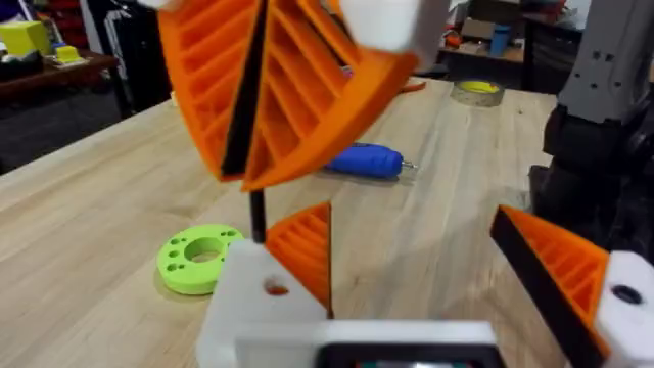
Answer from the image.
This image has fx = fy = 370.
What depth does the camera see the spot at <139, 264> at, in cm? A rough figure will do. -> Approximately 39 centimetres.
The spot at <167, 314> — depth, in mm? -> Estimated at 336 millimetres.
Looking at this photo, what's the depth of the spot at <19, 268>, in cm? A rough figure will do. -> About 38 centimetres.
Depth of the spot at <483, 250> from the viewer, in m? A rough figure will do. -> It's roughly 0.41 metres from the lens.
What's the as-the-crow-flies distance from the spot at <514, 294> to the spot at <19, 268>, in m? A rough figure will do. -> I'd say 0.50 metres.
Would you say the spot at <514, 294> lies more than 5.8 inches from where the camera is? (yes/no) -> yes
